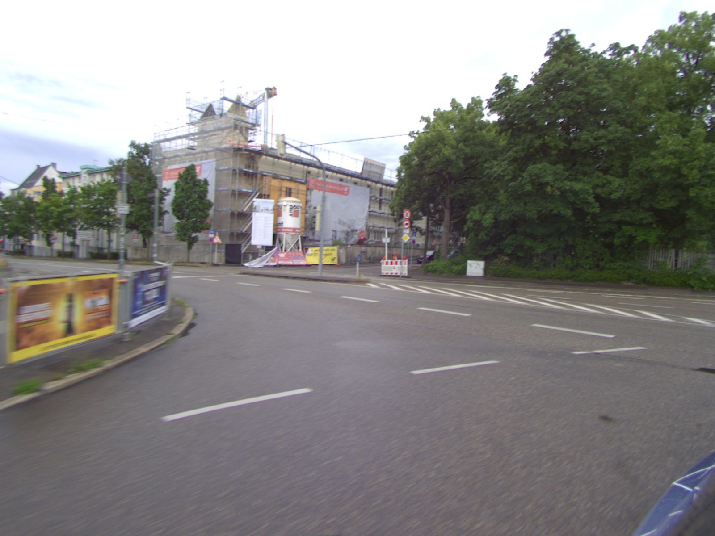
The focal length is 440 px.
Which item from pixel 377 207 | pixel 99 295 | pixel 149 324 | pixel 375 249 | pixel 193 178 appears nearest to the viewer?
pixel 99 295

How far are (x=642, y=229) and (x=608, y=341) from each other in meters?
20.4

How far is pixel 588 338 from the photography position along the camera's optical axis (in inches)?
312

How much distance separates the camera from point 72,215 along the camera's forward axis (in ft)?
190

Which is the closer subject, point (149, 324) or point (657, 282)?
point (149, 324)

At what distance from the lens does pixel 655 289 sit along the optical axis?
70.3 ft

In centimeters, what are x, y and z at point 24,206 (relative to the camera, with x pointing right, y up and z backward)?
(-5512, 988, -6999)

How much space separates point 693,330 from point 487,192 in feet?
104

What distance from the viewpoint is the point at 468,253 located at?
109 feet

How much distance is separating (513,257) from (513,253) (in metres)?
0.31

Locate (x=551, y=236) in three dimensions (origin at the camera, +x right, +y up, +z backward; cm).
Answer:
(1208, 192, -2858)

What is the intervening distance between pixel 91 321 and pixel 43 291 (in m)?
0.96

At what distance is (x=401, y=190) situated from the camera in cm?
3504

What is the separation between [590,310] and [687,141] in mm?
15310

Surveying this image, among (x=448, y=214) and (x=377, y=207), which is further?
(x=377, y=207)

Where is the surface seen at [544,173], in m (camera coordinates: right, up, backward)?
(10.45, 5.15, -25.60)

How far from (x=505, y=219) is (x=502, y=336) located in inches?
897

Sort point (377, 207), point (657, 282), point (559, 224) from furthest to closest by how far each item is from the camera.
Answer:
point (377, 207) → point (559, 224) → point (657, 282)

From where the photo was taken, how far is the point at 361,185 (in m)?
59.3

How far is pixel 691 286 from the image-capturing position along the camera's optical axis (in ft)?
78.5

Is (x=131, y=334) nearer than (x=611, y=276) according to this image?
Yes

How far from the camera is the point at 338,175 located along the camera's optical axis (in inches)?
2235

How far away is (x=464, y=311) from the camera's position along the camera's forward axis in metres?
10.8
